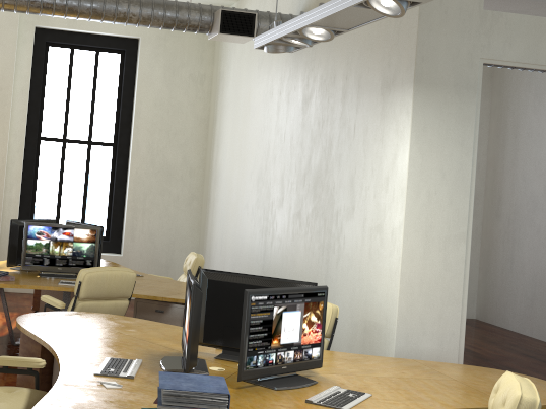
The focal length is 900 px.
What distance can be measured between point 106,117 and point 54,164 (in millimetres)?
1734

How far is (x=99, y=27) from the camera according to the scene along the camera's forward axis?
43.2 ft

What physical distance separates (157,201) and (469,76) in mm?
7145

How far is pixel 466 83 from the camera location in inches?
287

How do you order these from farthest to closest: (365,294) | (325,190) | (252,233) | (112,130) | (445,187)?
1. (112,130)
2. (252,233)
3. (325,190)
4. (365,294)
5. (445,187)

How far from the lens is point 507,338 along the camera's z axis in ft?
43.9

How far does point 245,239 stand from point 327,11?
639 cm

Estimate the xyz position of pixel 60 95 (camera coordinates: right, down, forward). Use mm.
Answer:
(-4977, -2535, 20584)

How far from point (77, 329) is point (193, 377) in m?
2.41

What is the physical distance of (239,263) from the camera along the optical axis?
11569 mm

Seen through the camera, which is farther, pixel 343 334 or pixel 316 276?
pixel 316 276

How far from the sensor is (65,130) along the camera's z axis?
1340 cm

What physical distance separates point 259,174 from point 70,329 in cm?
495

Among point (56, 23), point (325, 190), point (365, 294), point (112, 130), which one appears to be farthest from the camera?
point (112, 130)

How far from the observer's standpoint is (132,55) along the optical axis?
13.5m

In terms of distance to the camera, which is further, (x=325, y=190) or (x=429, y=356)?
(x=325, y=190)

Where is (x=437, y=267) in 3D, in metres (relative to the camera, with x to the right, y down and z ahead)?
(1.27, 0.48, 7.29)

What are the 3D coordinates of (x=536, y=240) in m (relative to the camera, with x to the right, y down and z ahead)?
(3.80, 0.50, 13.76)

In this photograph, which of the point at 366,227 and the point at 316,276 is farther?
the point at 316,276

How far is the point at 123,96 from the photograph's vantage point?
13523 millimetres

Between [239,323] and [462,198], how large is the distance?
7.76 feet

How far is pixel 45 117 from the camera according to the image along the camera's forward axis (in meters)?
20.4

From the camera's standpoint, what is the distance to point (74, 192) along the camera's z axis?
20.9 m
